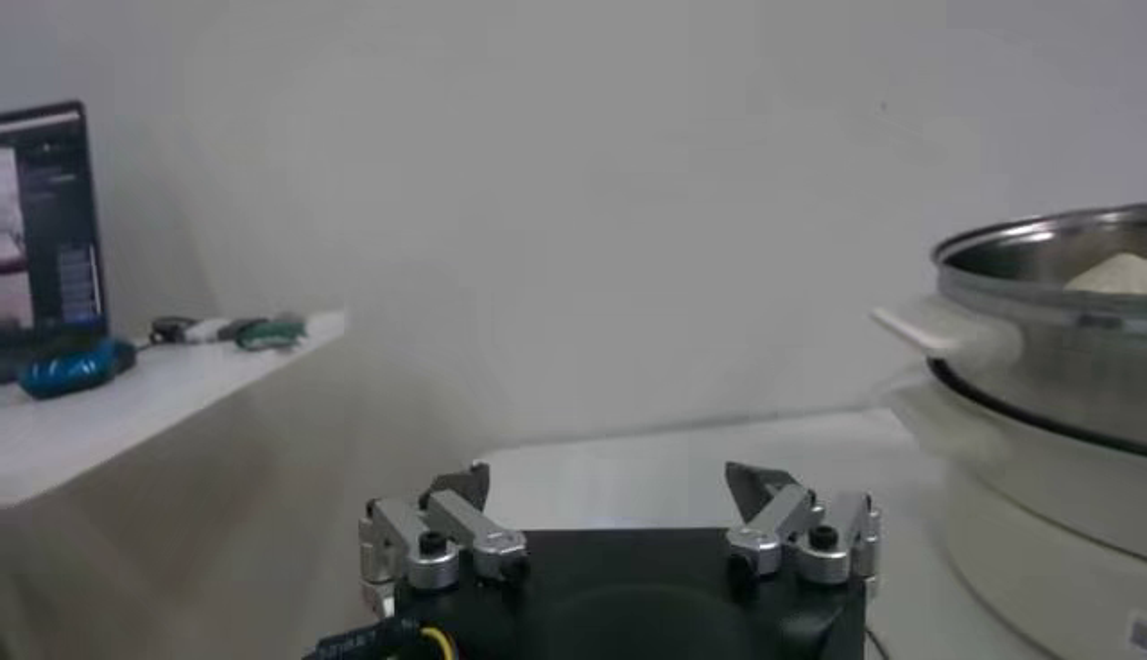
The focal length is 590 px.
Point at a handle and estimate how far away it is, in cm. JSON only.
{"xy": [957, 336], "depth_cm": 30.9}
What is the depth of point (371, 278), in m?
0.703
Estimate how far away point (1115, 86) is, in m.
0.569
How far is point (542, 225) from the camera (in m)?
0.665
